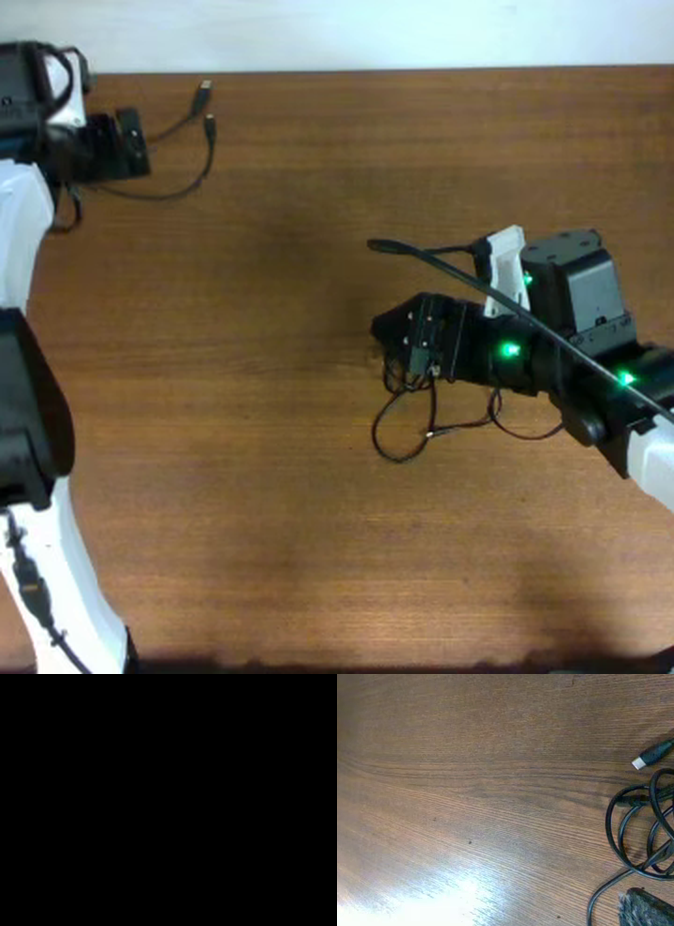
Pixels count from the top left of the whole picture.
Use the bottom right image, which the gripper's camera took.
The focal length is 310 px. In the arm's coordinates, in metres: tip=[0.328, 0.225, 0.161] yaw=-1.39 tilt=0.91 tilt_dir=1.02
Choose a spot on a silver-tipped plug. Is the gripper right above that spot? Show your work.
Silver-tipped plug: at (642, 761)
Where the gripper would land: (642, 861)
Error right in the image ≈ 0.005 m
Error up in the image ≈ 0.070 m
Image right, in the arm's axes = (cos(yaw), sin(yaw)) = (cos(-1.39), sin(-1.39)) = (0.180, -0.984)
Image up, in the arm's axes = (-sin(yaw), cos(yaw)) = (0.984, 0.180)
Move = error right × image right + error up × image up = 0.005 × (0.180, -0.984) + 0.070 × (0.984, 0.180) = (0.070, 0.008) m
Target = tip + move = (0.328, 0.225) + (0.070, 0.008) = (0.398, 0.233) m
Length of the move = √(0.070² + 0.008²) = 0.070 m
Lined up (within 0.02 m)? 0.070 ≥ 0.02, so no
